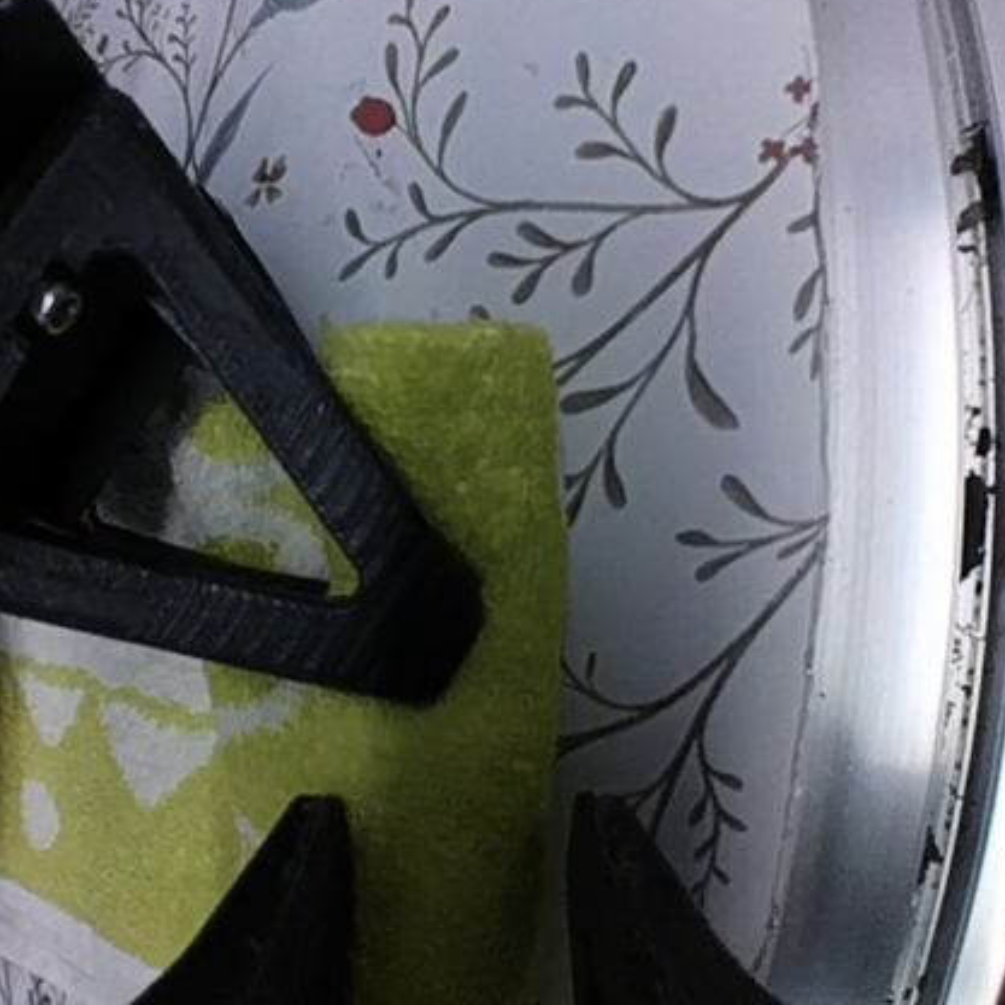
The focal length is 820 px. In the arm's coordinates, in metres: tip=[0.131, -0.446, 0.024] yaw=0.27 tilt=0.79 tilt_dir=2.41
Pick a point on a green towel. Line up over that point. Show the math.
Green towel: at (116, 794)
Where the gripper would land: (478, 820)
Offset right in the image ~ -0.074 m
Offset up in the image ~ -0.010 m (as if seen from straight overhead; perspective puts the point's pixel above the landing spot)
Image right, in the arm's axes = (cos(yaw), sin(yaw)) = (cos(0.27), sin(0.27)) = (0.964, 0.267)
Image up, in the arm's axes = (-sin(yaw), cos(yaw)) = (-0.267, 0.964)
Move = offset right * image right + offset up * image up = -0.074 * (0.964, 0.267) + (-0.010) * (-0.267, 0.964) = (-0.069, -0.029) m
Goal = tip + move = (0.131, -0.446) + (-0.069, -0.029) = (0.062, -0.475) m
Distance to move = sqrt((-0.069)**2 + (-0.029)**2) = 0.075 m
Lined up to begin with (within 0.02 m)? 0.075 >= 0.02, so no
